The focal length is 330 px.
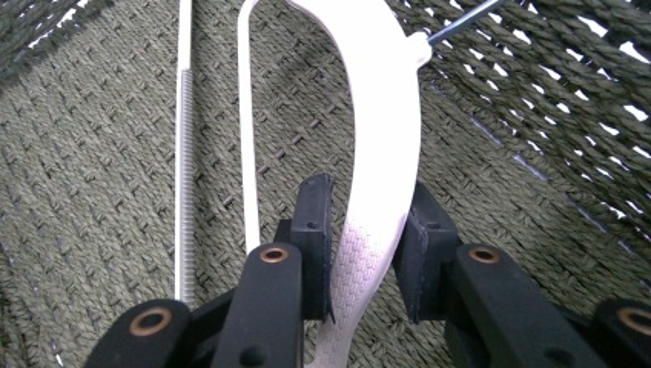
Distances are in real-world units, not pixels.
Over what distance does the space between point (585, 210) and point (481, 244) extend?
110 millimetres

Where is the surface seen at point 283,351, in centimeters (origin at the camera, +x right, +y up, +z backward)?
(-0.6, -2.5, -4.9)

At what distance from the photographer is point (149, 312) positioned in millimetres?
60

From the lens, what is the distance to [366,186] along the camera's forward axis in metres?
0.082

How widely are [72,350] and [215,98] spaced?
155mm

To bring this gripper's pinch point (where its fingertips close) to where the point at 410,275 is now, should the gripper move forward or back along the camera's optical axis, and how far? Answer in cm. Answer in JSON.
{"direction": "back", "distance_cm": 3.3}

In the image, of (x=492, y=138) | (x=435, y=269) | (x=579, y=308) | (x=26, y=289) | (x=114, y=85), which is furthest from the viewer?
(x=114, y=85)

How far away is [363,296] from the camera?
3.37 inches

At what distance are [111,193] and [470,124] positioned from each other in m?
0.201

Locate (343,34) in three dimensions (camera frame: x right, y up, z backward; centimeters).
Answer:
(0.4, 3.6, -8.1)

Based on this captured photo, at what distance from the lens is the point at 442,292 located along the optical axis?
77mm

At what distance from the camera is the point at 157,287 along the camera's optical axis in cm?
17.3

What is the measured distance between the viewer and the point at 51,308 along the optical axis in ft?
0.590

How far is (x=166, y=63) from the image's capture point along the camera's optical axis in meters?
0.209

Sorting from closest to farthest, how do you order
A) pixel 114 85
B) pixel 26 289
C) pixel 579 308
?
1. pixel 579 308
2. pixel 26 289
3. pixel 114 85

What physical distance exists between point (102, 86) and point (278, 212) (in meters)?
0.148

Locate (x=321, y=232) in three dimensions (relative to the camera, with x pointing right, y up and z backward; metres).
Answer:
(-0.001, -0.011, -0.076)

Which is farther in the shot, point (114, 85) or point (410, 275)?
point (114, 85)

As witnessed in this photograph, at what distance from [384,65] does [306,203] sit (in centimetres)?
3.9

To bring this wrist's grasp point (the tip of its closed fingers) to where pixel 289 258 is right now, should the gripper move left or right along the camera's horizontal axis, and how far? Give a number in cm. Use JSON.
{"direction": "left", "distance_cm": 1.7}

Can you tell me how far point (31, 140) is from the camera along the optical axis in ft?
0.689

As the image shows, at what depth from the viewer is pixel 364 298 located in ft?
0.281

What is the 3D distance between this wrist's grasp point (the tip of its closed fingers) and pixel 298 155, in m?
0.074

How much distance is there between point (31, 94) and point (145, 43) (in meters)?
0.084

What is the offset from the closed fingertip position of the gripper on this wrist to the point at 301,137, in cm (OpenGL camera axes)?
(-2.3, 3.3, -6.8)

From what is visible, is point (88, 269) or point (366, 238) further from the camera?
point (88, 269)
